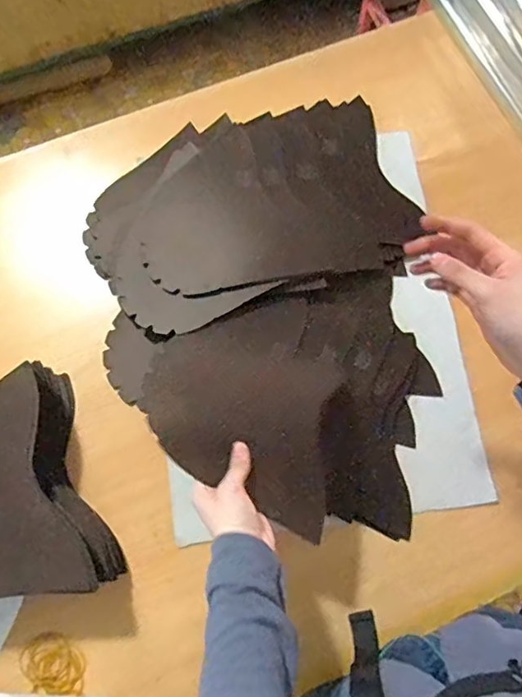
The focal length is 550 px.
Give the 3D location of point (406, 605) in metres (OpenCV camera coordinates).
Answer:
(0.173, 0.305, 0.648)

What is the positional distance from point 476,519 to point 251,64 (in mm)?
1474

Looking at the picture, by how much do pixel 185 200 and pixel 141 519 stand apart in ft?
1.35

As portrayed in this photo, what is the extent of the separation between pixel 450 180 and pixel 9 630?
83.4 cm

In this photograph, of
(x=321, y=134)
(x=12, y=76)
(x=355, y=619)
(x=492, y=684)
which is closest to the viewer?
(x=492, y=684)

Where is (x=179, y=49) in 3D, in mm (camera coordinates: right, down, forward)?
(-229, -843, 1552)

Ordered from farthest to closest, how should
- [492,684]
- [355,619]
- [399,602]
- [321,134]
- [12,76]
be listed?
[12,76], [321,134], [399,602], [355,619], [492,684]

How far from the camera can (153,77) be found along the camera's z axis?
1.58m

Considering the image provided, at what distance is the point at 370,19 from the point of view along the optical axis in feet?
5.18

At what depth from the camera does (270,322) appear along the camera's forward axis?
2.258 ft

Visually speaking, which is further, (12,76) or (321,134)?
(12,76)

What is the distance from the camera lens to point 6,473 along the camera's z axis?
0.58 metres

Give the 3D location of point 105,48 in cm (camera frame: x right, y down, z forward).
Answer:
(-41.5, -80.3, 147.1)

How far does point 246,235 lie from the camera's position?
2.360ft

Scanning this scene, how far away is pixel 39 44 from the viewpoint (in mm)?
1401

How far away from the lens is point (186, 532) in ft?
2.20

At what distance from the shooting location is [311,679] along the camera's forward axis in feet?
2.06

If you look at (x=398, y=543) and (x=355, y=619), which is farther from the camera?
(x=398, y=543)

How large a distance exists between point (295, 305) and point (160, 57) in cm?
118.8

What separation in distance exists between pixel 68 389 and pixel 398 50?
2.547ft

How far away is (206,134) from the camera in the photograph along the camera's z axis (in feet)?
2.51

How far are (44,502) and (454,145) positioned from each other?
0.81m

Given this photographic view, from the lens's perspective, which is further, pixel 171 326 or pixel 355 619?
pixel 171 326
